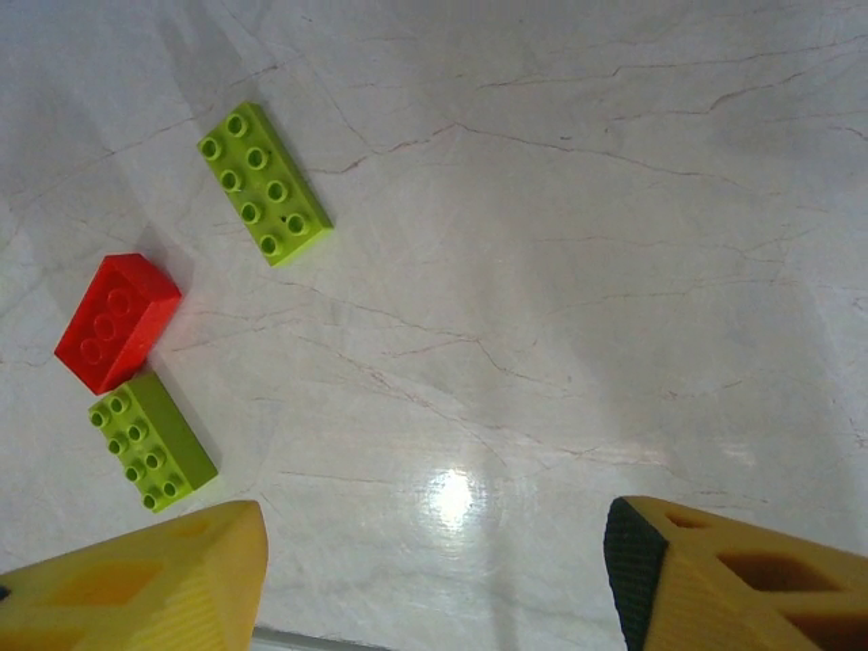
Looking at the image, the lime brick at (x=152, y=441) is positioned relative to the red brick at (x=117, y=322) in this vertical direction: down.
To line the lime brick at (x=152, y=441) up with the gripper, the robot's other arm would have to move it in this image to the right.
With the camera unmoved, the horizontal direction the red brick at (x=117, y=322) must move in to be centred is right.
